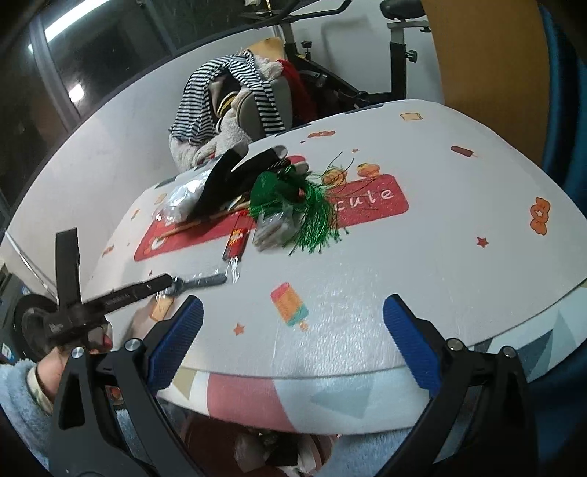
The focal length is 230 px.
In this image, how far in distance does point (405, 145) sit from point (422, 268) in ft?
0.709

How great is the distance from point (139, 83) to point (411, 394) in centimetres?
142.0

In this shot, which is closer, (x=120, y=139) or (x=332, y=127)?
(x=332, y=127)

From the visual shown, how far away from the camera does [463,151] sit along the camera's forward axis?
23.7 centimetres

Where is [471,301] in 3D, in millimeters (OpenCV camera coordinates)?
(135, 51, 127)

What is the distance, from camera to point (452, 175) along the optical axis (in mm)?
217

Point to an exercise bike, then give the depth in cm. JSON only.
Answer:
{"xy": [396, 55], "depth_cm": 58.1}

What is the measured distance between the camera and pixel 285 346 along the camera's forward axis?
0.167 metres

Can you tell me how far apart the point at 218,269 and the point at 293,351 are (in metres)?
0.142

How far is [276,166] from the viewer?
32.4 centimetres

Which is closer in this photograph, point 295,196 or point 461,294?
point 461,294

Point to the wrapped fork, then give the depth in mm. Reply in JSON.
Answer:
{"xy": [198, 281], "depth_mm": 257}

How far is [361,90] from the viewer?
1061 mm

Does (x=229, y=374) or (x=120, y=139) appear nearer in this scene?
(x=229, y=374)

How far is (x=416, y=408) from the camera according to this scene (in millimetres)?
100

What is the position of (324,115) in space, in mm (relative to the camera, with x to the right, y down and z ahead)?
(151, -589, 994)

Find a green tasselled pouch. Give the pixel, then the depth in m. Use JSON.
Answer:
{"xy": [279, 187], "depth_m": 0.245}

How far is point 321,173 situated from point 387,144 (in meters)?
0.120

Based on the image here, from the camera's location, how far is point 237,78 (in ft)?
2.162

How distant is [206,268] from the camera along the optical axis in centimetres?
27.0
